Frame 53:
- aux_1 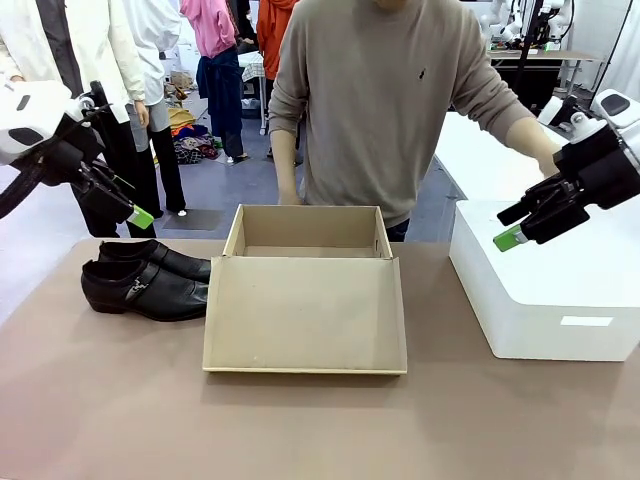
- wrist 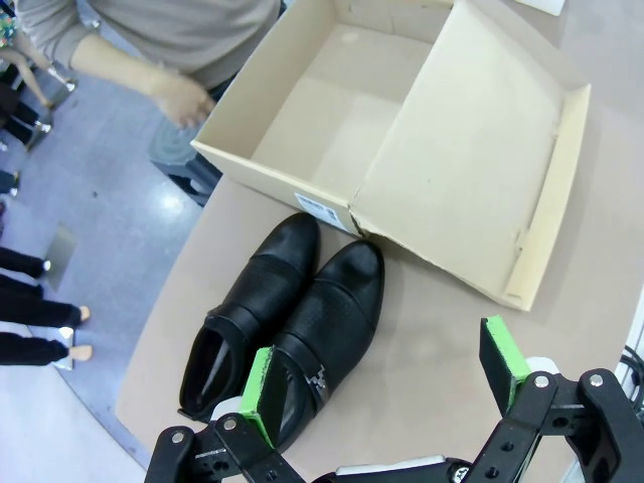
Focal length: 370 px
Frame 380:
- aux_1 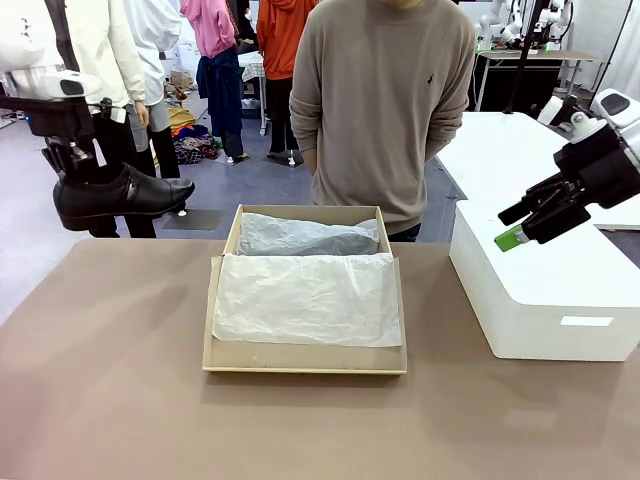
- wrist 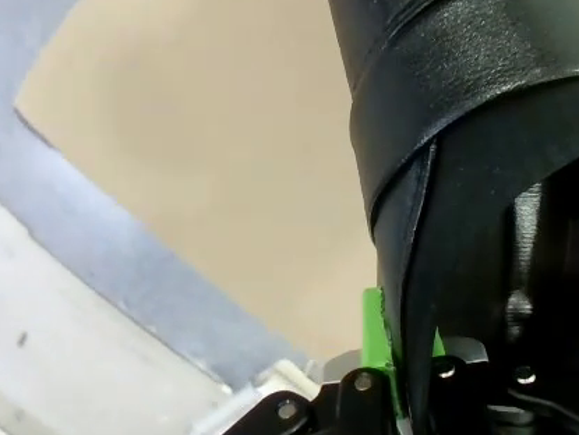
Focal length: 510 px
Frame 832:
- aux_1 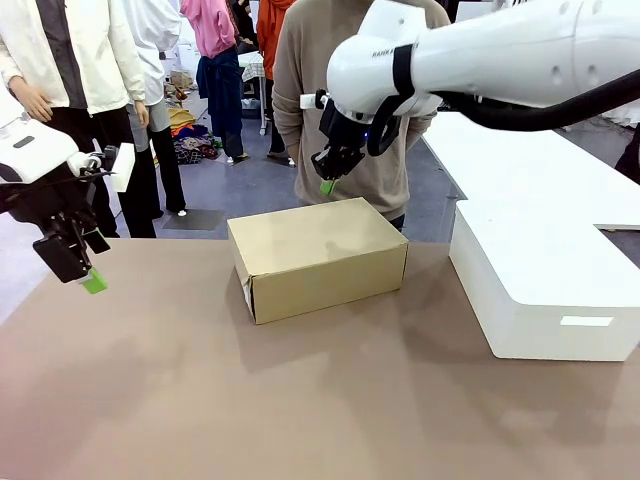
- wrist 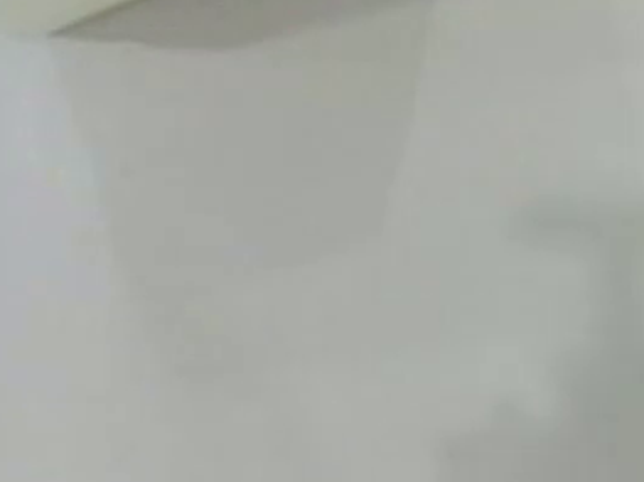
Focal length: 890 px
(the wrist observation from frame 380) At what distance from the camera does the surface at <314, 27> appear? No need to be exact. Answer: 321 millimetres
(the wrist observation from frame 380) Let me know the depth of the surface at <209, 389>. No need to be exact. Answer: 1742 millimetres
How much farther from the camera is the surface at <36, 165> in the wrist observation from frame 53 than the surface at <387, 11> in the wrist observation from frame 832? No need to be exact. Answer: 1835 millimetres
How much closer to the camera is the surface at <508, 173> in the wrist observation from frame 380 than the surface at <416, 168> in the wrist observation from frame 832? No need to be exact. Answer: 292 millimetres
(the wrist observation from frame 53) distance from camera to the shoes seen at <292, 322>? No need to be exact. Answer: 376 millimetres
